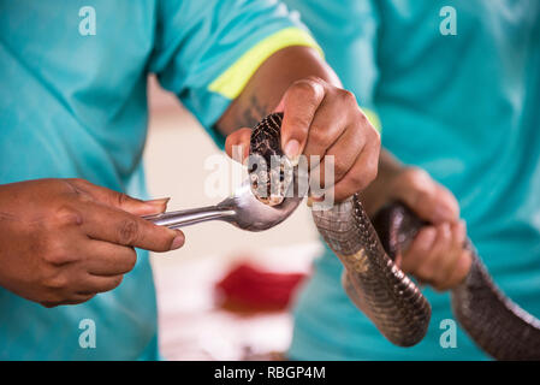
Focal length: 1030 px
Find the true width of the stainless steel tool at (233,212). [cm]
3.7 centimetres
